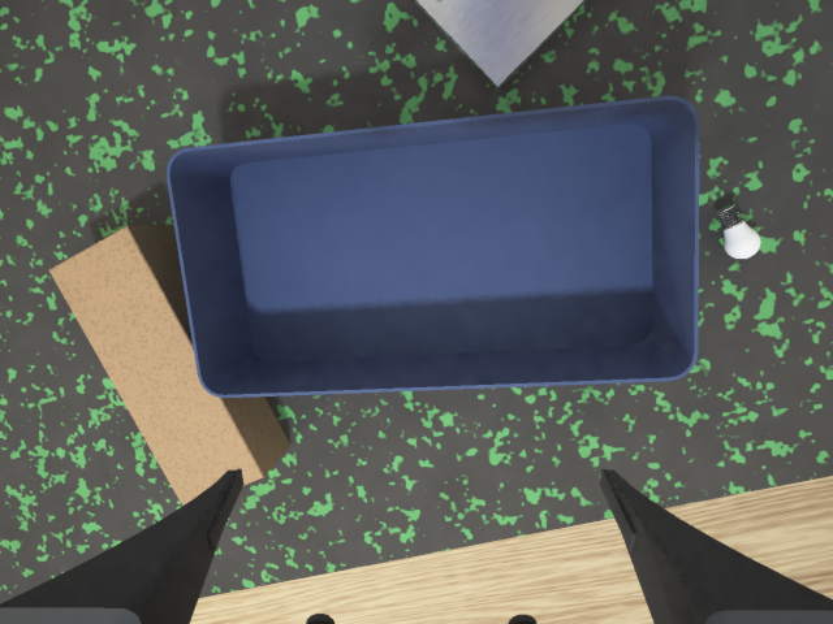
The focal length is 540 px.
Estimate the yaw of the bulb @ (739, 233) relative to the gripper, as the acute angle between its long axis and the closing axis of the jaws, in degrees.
About 61°
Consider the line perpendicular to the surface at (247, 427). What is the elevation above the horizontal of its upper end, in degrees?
About 0°
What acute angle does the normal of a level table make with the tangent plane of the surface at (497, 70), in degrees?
About 90°
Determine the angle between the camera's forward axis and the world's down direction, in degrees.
About 13°
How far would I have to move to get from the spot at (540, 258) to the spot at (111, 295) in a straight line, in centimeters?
About 28.3 centimeters
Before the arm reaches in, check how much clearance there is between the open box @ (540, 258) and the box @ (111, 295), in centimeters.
About 0.8 centimeters
